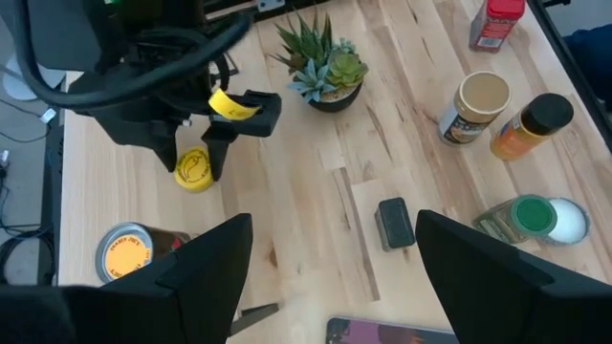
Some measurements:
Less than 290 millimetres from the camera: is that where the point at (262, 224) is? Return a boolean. false
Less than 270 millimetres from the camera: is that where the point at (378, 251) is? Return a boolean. false
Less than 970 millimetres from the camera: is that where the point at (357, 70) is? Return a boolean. true
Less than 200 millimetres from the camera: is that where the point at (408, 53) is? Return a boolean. false
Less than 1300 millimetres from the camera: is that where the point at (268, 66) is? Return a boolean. true
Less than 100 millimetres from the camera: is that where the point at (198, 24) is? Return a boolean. false
